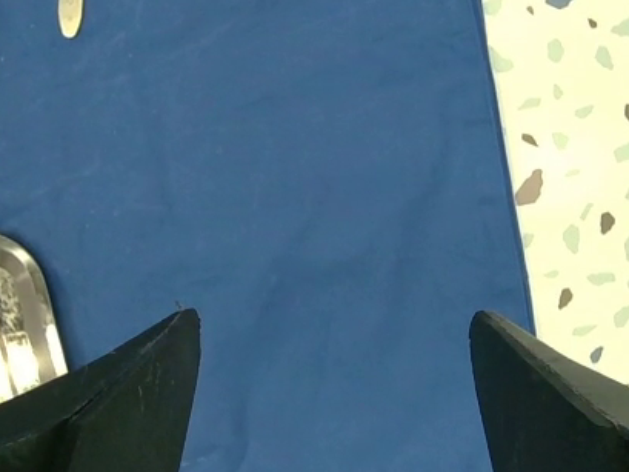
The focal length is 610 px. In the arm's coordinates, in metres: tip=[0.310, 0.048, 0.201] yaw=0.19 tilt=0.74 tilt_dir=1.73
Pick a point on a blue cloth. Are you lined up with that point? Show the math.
Blue cloth: pixel (260, 142)
Going straight down, the gripper lands at: (329, 241)
Offset right in the image ≈ -0.036 m
Offset up in the image ≈ 0.054 m
Image right, in the arm's axes = (cos(yaw), sin(yaw)) = (cos(0.19), sin(0.19)) = (0.982, 0.189)
Image up, in the arm's axes = (-sin(yaw), cos(yaw)) = (-0.189, 0.982)
Move = offset right × image right + offset up × image up = -0.036 × (0.982, 0.189) + 0.054 × (-0.189, 0.982) = (-0.046, 0.046) m
Goal = tip + move = (0.310, 0.048) + (-0.046, 0.046) = (0.264, 0.094) m
Length of the move = √((-0.046)² + 0.046²) = 0.065 m
Lined up (within 0.02 m)? 0.065 ≥ 0.02, so no
